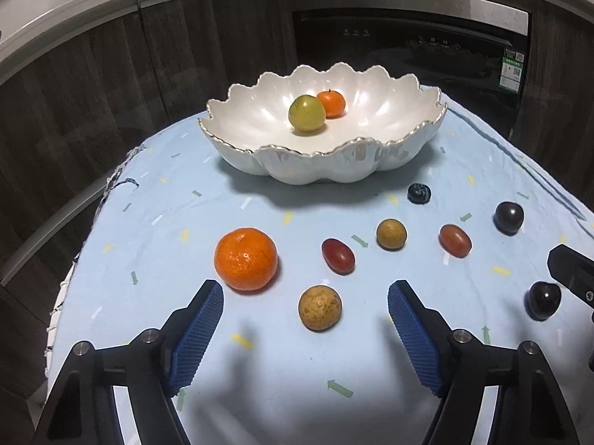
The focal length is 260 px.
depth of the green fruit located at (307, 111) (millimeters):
304
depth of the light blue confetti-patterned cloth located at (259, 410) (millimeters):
115
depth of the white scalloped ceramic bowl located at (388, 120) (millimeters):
331
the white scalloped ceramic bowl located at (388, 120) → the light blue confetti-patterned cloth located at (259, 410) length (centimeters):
35.0
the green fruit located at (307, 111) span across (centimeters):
4.6
